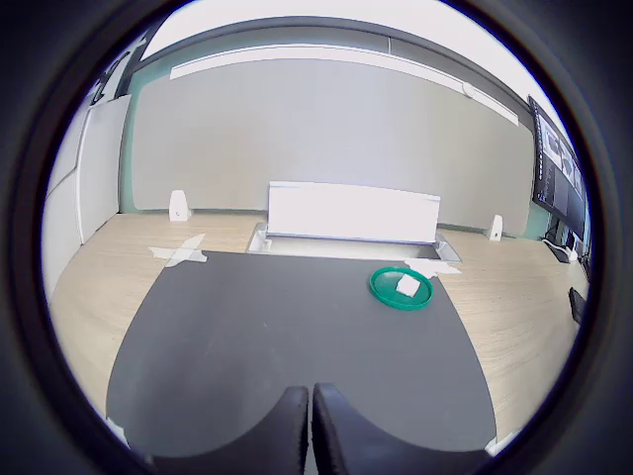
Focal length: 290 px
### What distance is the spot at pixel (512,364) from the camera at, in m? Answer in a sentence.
Along the camera's viewing axis, the spot at pixel (512,364) is 0.201 metres out.

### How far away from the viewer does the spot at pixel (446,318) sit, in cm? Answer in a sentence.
The spot at pixel (446,318) has a depth from the camera of 29.2 centimetres.

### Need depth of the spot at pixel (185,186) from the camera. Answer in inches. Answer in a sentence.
In camera coordinates, the spot at pixel (185,186) has a depth of 18.4 inches.

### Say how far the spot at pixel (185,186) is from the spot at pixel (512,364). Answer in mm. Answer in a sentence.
The actual distance between the spot at pixel (185,186) and the spot at pixel (512,364) is close to 615 millimetres.

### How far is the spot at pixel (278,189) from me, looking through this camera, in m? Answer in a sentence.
The distance from the camera to the spot at pixel (278,189) is 0.470 metres.

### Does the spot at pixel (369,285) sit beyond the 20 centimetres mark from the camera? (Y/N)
Y

